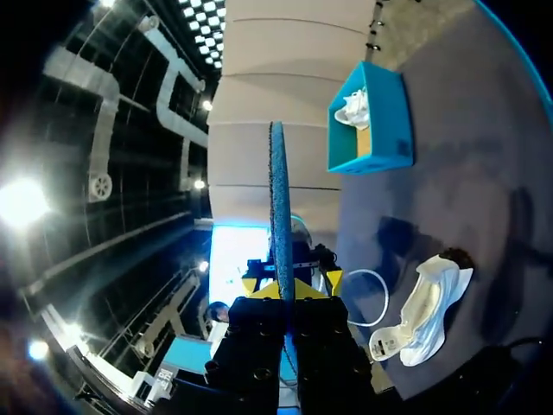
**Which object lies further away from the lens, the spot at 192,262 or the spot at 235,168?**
the spot at 192,262

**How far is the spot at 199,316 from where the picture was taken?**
561 cm

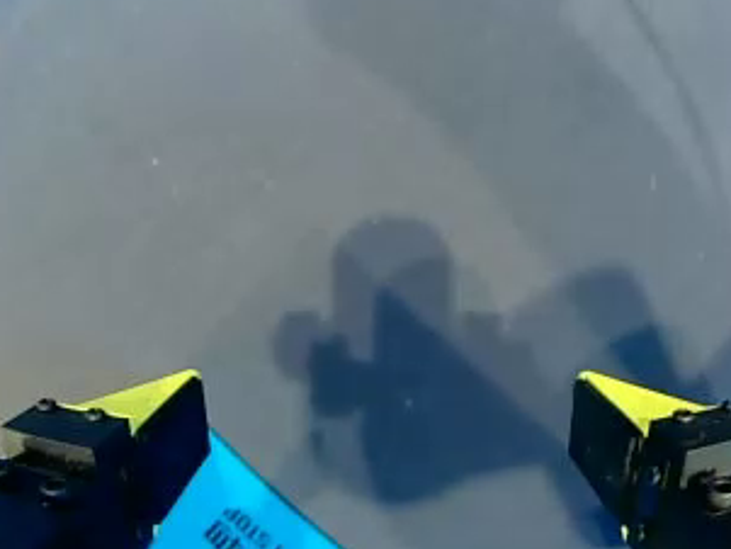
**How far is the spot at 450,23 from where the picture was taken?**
31 cm

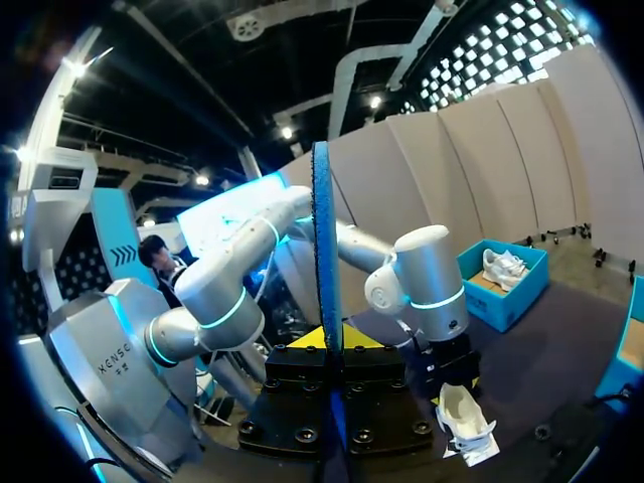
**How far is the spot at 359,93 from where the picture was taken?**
461 cm

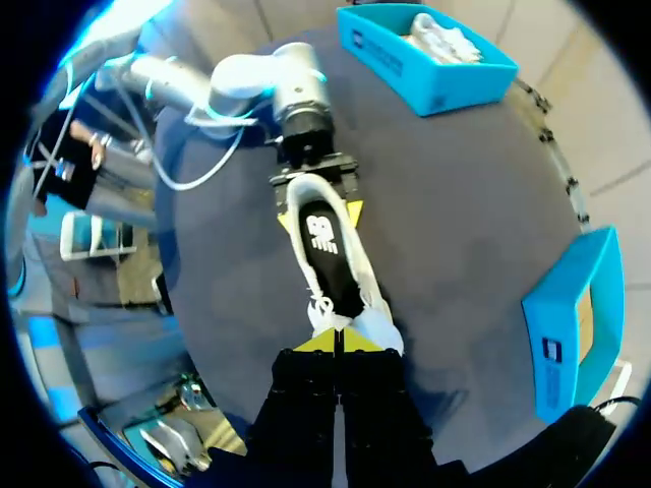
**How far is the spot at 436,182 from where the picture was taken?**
33 cm

